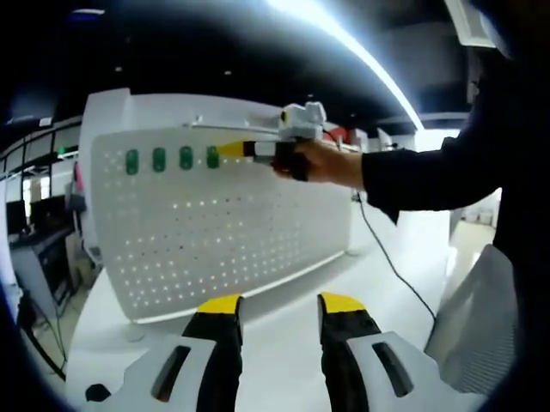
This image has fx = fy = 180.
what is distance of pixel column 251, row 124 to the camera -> 286.2 centimeters.
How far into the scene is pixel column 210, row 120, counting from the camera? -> 245.9 centimeters.
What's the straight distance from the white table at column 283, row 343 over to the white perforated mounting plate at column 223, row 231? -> 24.0 centimeters.
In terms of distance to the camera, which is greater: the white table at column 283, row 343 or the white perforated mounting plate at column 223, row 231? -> The white perforated mounting plate.
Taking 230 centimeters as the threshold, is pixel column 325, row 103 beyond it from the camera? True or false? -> True.
